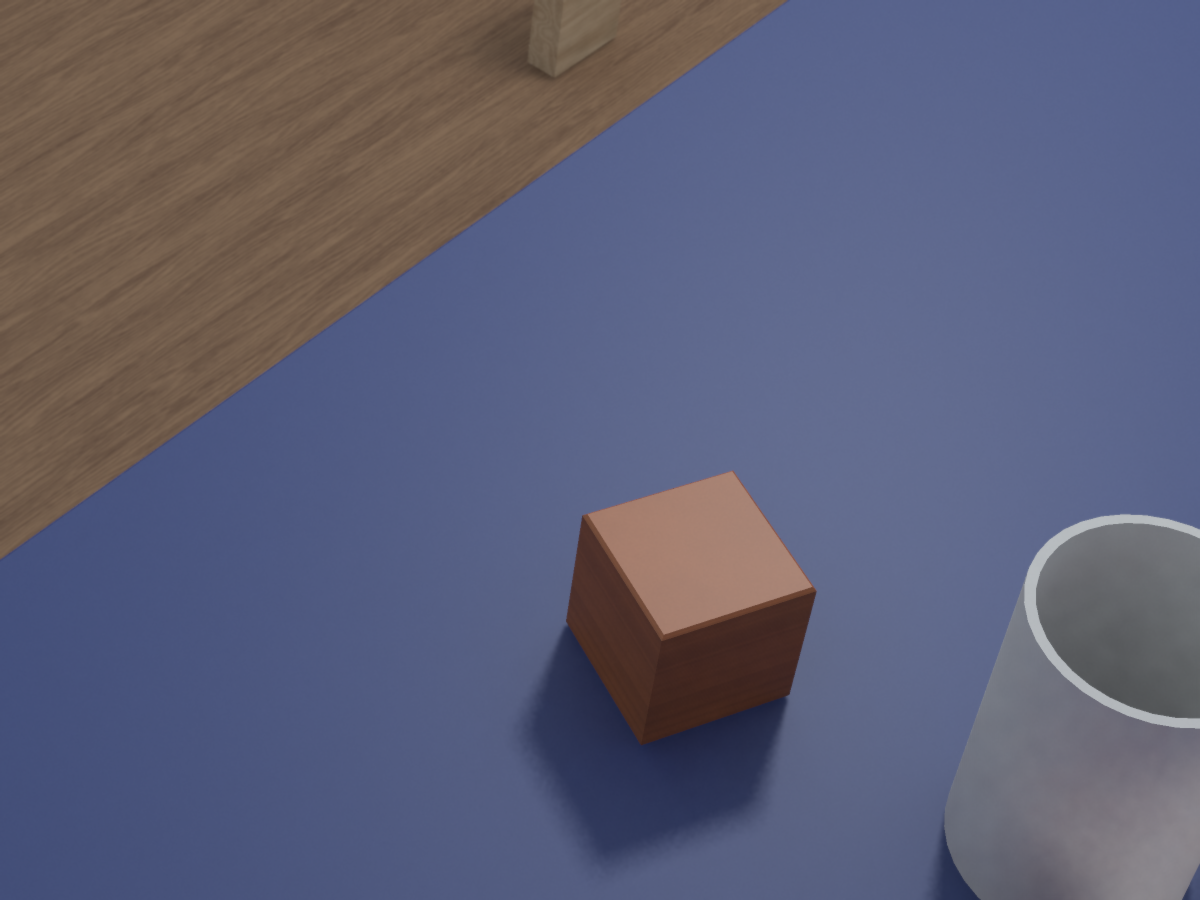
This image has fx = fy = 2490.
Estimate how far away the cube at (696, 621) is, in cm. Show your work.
Physical span: about 6.7 cm
Edges: (653, 494), (728, 715)
Apparent span = sqrt((728 - 653)^2 + (715 - 494)^2) = 233 px
Distance from the camera = focal length * physical span / apparent span = 2490 * 6.7 / 233 = 71.6 cm
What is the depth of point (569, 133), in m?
2.287
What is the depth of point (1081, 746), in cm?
61.9
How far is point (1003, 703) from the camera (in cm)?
64.2
